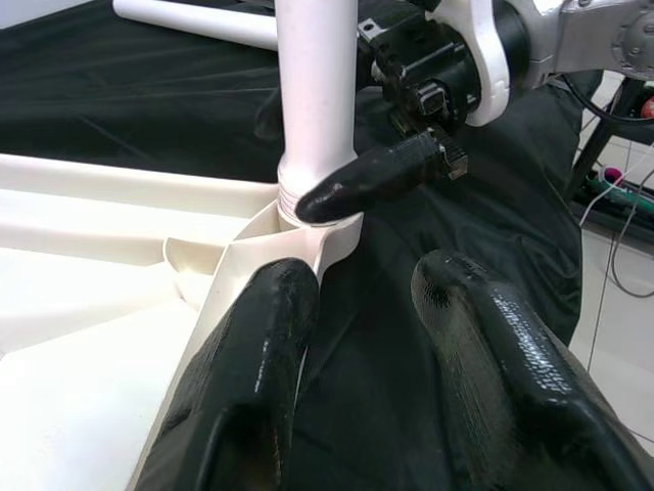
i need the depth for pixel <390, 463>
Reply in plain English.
Pixel <390, 463> appears at a camera distance of 19.4 centimeters.
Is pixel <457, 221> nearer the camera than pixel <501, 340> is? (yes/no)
No.
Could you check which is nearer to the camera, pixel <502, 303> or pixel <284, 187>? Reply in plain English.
Between pixel <502, 303> and pixel <284, 187>, the one that comes first in depth is pixel <502, 303>.
